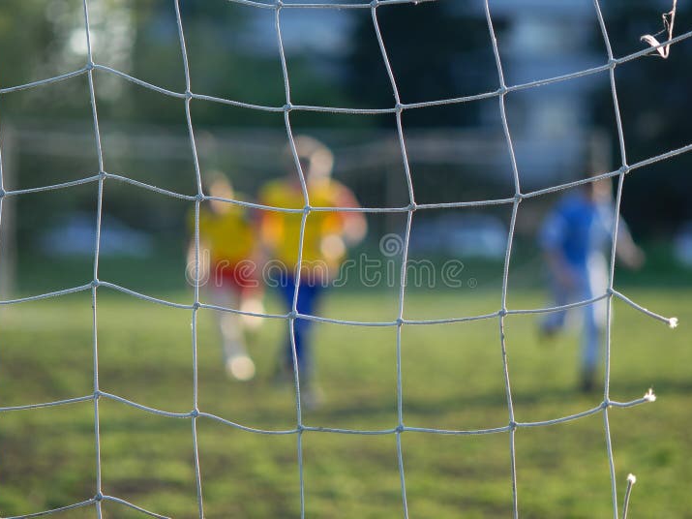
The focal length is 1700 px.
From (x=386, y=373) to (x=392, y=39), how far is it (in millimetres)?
39764

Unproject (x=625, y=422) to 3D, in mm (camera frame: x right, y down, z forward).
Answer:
(1663, 969, 10132)

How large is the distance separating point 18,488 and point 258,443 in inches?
79.0

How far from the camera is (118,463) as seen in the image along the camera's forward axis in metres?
8.32

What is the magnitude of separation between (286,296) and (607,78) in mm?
40801

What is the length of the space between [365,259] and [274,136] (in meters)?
3.05

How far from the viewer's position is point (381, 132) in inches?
2048

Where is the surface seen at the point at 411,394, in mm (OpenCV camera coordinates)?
(460, 944, 11903)

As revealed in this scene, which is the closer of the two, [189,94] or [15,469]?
[189,94]

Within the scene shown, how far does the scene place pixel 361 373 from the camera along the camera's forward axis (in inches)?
541

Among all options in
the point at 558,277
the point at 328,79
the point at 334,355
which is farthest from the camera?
the point at 328,79

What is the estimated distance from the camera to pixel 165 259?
1792 inches

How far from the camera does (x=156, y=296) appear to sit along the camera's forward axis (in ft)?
87.5

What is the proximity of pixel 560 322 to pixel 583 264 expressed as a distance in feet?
4.25

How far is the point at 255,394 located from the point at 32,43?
2557 cm

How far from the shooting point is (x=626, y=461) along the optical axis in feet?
28.0

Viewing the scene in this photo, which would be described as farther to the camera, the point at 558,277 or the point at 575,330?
the point at 575,330

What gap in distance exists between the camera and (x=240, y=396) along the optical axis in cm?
1167

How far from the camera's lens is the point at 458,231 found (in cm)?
4146

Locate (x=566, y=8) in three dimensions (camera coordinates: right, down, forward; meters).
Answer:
(8.40, -9.56, 64.89)

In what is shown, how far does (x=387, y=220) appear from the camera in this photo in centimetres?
3105

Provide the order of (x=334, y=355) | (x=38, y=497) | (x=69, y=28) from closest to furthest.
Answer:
(x=38, y=497), (x=334, y=355), (x=69, y=28)

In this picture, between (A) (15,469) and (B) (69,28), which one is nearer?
(A) (15,469)
